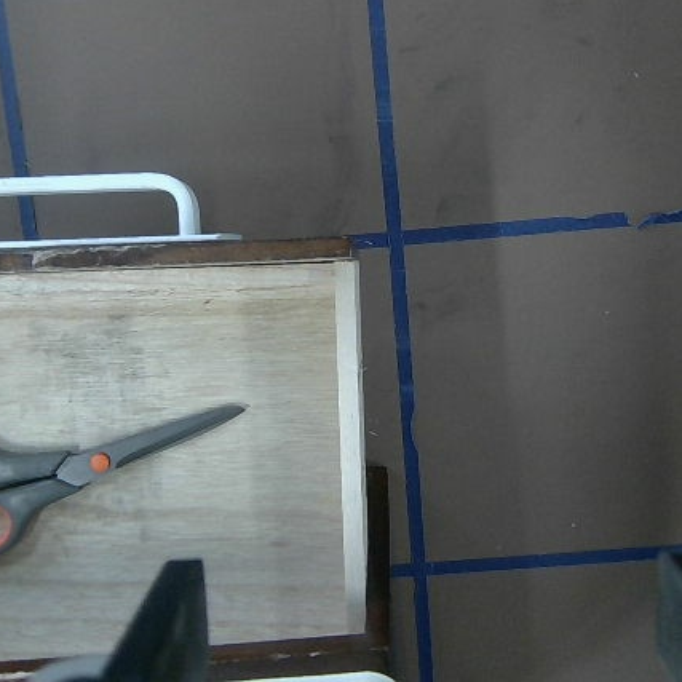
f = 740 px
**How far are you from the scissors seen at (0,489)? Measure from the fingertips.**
0.314 m.

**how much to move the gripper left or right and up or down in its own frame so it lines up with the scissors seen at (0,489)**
Left 0.208 m, down 0.064 m.

